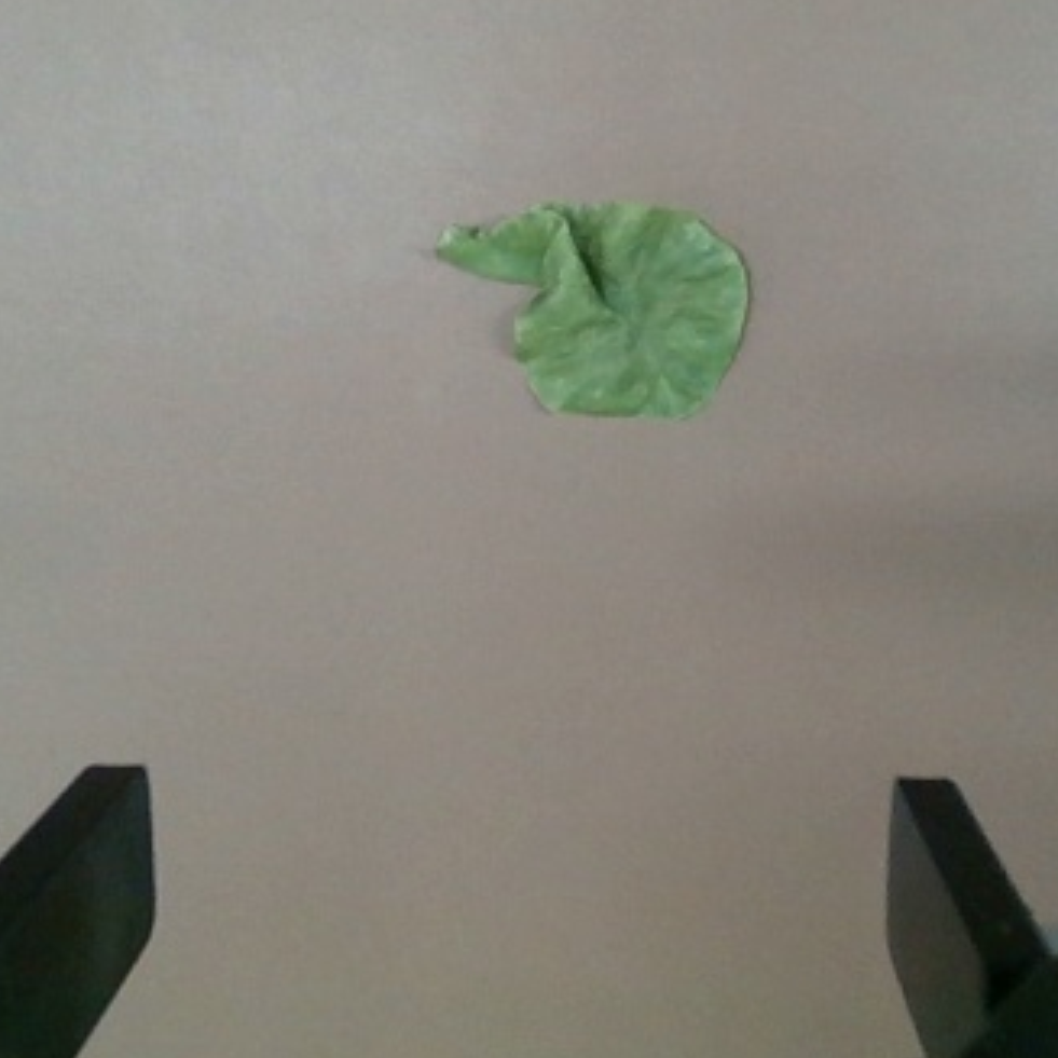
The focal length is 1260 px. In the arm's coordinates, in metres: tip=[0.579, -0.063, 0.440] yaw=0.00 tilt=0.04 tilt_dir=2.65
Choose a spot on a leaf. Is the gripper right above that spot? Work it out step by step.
Leaf: pixel (632, 328)
Spot straight below the gripper: (613, 430)
Offset right in the picture ≈ 0.010 m
Offset up in the picture ≈ 0.049 m
Picture right, in the arm's axes = (cos(yaw), sin(yaw)) = (cos(0.00), sin(0.00)) = (1.000, 0.000)
Picture up, in the arm's axes = (-sin(yaw), cos(yaw)) = (0.000, 1.000)
Move = offset right · picture right + offset up · picture up = 0.010 · (1.000, 0.000) + 0.049 · (0.000, 1.000) = (0.010, 0.049) m
Goal = tip + move = (0.579, -0.063) + (0.010, 0.049) = (0.589, -0.014) m
Length of the move = √(0.010² + 0.049²) = 0.050 m
Lined up (within 0.02 m)? 0.050 ≥ 0.02, so no
